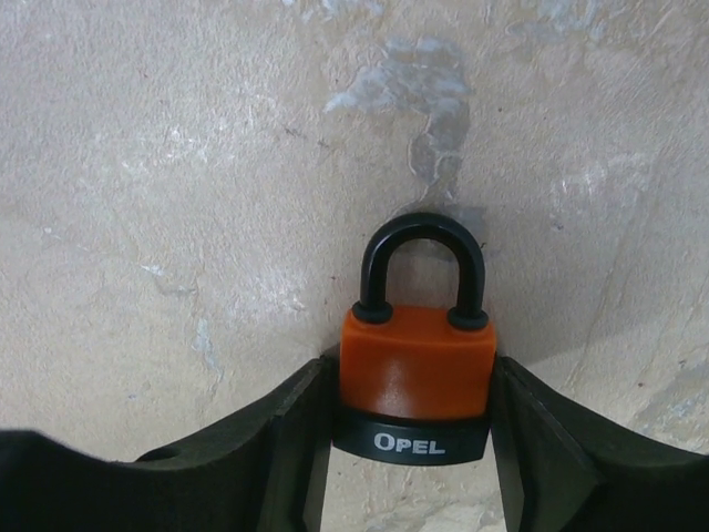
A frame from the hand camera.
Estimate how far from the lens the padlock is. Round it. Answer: From the lens, the padlock is about 13 cm away.
